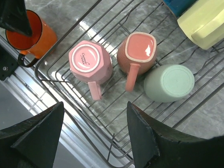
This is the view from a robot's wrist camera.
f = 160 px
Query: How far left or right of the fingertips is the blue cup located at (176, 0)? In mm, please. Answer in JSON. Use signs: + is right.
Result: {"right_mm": 141}
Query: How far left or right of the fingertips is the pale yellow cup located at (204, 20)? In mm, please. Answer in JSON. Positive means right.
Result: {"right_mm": 178}
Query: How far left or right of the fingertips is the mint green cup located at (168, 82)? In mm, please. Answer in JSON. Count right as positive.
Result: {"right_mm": 113}
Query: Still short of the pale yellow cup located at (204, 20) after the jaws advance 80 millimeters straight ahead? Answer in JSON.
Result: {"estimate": true}
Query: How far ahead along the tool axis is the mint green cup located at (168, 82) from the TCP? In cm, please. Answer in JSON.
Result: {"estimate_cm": 8.2}
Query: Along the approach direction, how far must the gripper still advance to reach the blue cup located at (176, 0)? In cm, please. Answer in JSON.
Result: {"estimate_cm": 21.7}
